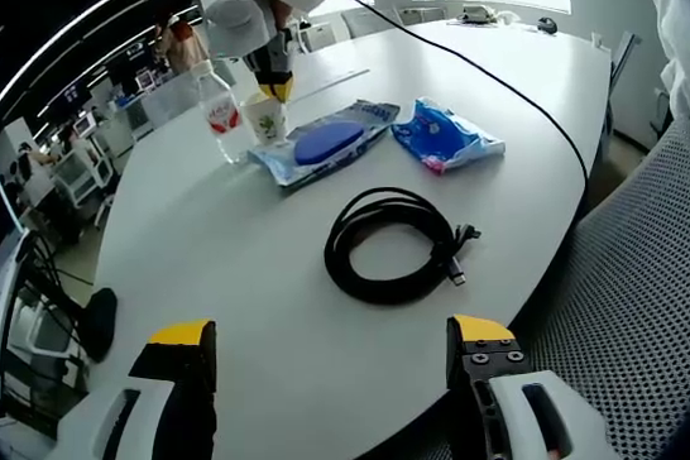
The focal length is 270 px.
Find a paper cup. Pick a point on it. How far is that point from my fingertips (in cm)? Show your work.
Where the fingertips would meet: pixel (326, 307), depth ≈ 12.4 cm
Paper cup: pixel (266, 113), depth ≈ 38.8 cm
Ahead = object depth - fingertip depth = 38.8 - 12.4 = 26.4 cm
Right of the fingertips ≈ -9.8 cm
Down from the fingertips ≈ -19.2 cm
Total distance = √(ahead² + right² + down²) = √(26.4² + (-9.8)² + (-19.2)²) = 34.1 cm
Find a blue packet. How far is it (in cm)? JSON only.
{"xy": [437, 137], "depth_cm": 31.4}
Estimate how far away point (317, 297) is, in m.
0.208
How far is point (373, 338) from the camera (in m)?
0.171
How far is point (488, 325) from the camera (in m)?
0.089
